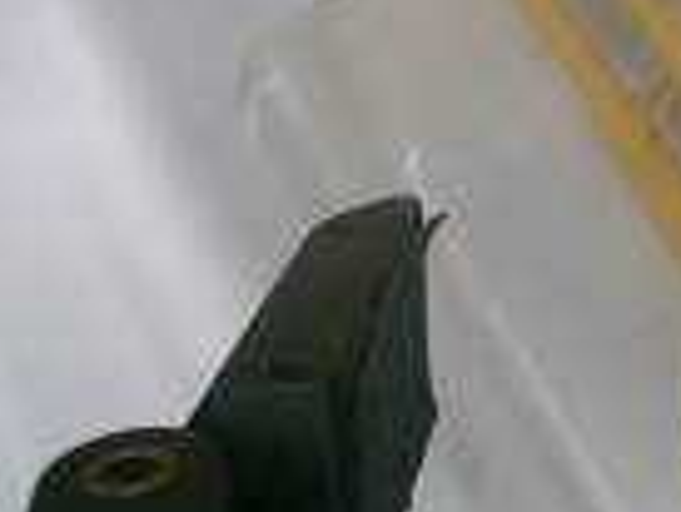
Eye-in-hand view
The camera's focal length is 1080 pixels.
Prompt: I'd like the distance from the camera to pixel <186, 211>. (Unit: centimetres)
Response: It's about 44.7 centimetres away.

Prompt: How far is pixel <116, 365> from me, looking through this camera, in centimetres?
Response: Looks like 44.3 centimetres.

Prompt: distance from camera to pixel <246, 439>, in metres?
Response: 0.076 metres from the camera.

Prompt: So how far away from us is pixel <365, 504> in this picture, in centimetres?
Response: The depth is 8.1 centimetres.

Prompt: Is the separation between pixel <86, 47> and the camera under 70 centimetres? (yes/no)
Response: yes

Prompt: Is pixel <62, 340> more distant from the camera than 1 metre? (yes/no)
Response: no

